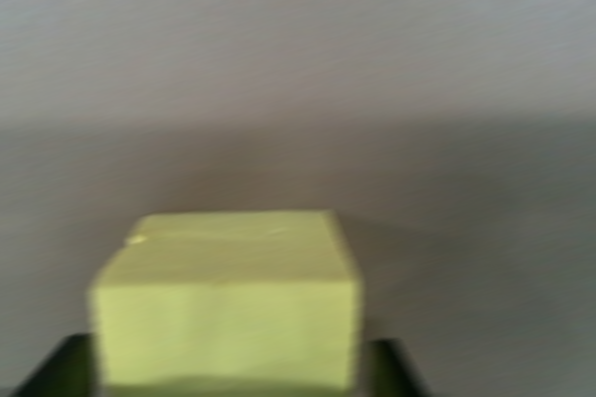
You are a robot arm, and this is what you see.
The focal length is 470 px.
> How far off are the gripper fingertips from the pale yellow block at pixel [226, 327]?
2.5 inches
